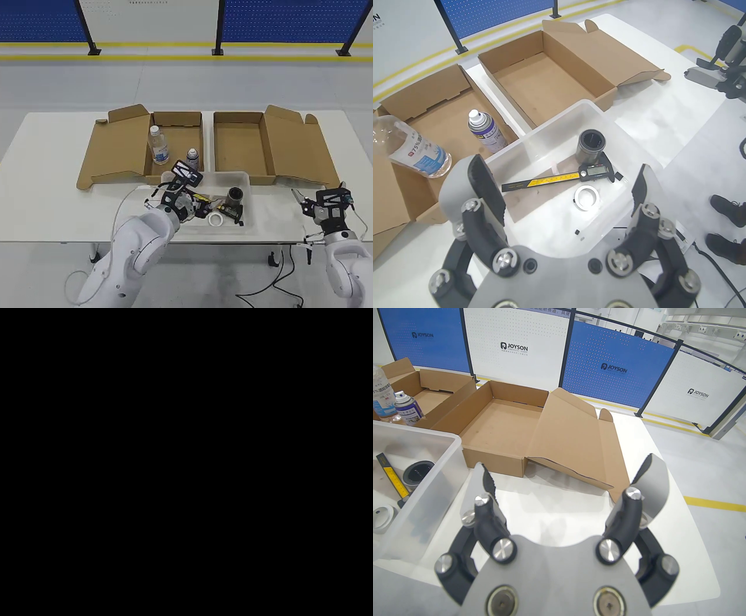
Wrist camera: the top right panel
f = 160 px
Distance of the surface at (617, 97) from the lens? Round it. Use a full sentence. The camera sees the surface at (617, 97) at a depth of 44 cm.
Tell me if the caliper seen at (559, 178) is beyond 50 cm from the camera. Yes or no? No
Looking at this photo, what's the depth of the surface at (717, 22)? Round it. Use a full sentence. The distance from the camera to the surface at (717, 22) is 229 cm.
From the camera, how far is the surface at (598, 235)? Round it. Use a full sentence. In camera coordinates, the surface at (598, 235) has a depth of 21 cm.
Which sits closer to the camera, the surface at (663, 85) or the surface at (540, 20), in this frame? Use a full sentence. Measured from the camera, the closer of the surface at (663, 85) and the surface at (540, 20) is the surface at (663, 85).
